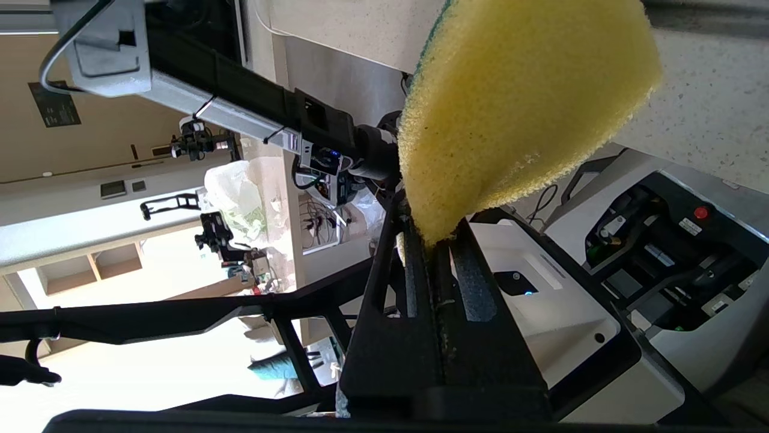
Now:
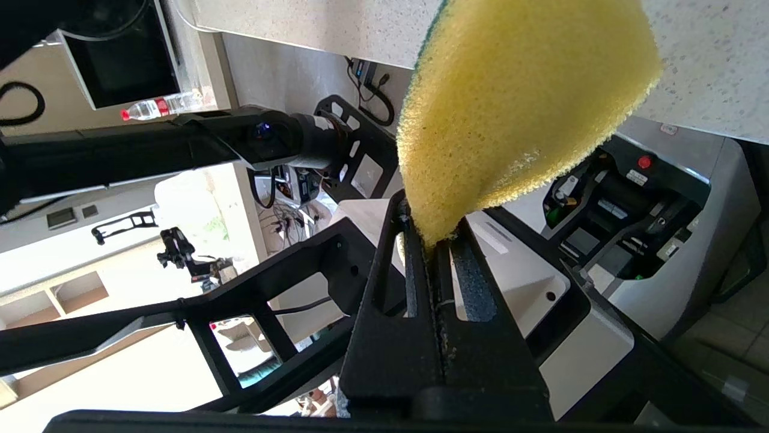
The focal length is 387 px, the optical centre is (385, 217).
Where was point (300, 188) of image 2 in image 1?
[338, 190]
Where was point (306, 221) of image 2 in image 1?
[338, 222]
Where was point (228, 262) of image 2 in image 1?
[262, 253]
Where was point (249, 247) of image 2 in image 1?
[286, 241]
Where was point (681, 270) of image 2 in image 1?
[728, 328]
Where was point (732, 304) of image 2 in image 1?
out of view
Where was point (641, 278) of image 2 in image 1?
[681, 330]
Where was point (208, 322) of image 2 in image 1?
[289, 319]
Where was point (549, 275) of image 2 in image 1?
[601, 317]
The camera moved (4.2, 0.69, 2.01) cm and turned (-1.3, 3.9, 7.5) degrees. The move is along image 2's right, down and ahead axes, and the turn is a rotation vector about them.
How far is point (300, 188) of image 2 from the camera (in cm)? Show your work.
Same point in image 1: (338, 190)
Lens distortion: small
Corrected for the turn = (338, 190) rotated by (1.3, -3.9, -7.5) degrees = (307, 189)
Parallax in x = 307 - 300 = 7 px, too small to triangulate
Depth by eye ~ 252.5 cm
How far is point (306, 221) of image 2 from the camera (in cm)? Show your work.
Same point in image 1: (338, 222)
Lens distortion: small
Corrected for the turn = (338, 222) rotated by (1.3, -3.9, -7.5) degrees = (312, 221)
Parallax in x = 312 - 306 = 6 px, too small to triangulate
Depth by eye ~ 310.2 cm
